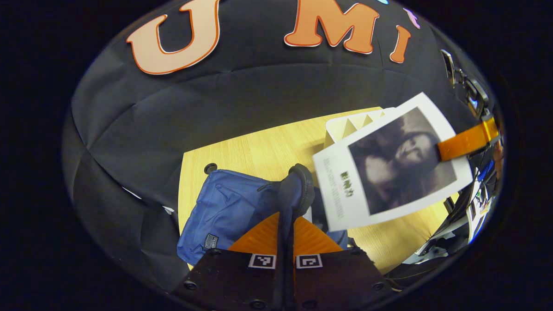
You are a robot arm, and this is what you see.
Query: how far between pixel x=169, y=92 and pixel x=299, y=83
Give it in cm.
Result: Approximately 43.7 cm.
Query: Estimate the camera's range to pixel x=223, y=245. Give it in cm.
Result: Close to 26.5 cm.
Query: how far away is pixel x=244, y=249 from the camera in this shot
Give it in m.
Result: 0.077 m or so.
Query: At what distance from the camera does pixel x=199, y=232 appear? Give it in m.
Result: Around 0.278 m.
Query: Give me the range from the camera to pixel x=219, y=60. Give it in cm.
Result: It's roughly 30.7 cm from the lens.
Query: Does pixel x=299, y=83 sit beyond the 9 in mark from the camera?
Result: yes
